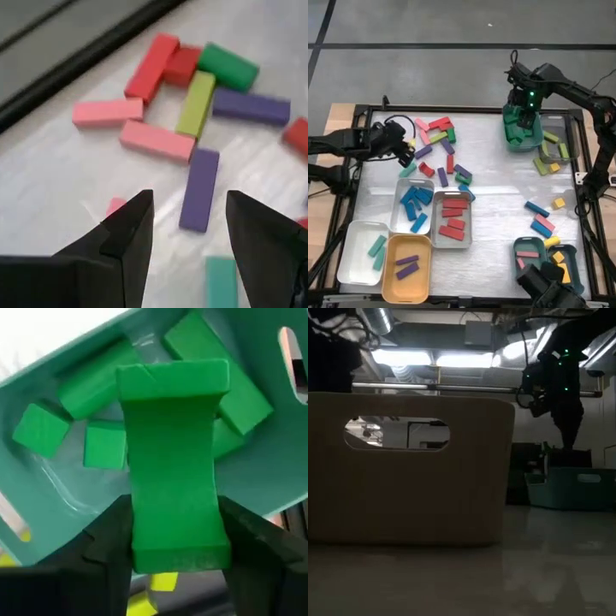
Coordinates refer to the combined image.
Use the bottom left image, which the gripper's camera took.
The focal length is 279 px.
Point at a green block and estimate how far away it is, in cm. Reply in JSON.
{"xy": [174, 462], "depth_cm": 8.9}
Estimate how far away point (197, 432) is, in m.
0.088
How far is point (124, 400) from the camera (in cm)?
8.0
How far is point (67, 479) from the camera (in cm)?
24.2
